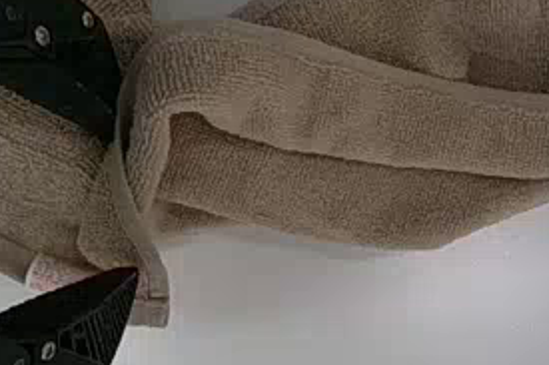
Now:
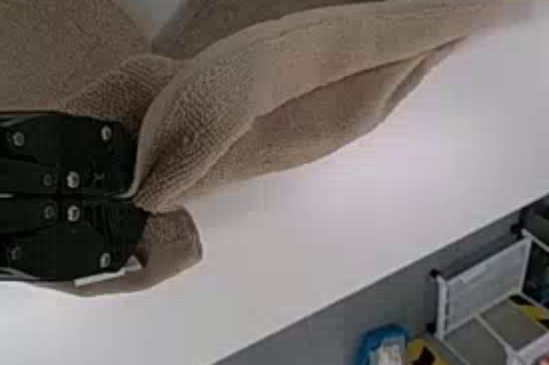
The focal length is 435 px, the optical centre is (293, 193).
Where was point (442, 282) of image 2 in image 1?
out of view
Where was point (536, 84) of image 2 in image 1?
out of view
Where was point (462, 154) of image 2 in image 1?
out of view
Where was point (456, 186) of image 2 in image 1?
out of view
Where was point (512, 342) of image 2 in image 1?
out of view
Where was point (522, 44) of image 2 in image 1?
out of view
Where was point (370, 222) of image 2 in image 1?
out of view
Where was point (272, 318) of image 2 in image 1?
out of view
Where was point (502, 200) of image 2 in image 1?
out of view
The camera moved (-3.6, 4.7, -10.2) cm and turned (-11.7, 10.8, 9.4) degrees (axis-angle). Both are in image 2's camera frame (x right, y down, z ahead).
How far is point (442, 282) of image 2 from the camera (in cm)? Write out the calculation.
In image 1: out of view, so can't triangulate
Depth by eye ≈ 193.4 cm
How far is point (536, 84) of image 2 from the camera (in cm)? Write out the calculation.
In image 1: out of view, so can't triangulate
Depth by eye ≈ 48.5 cm
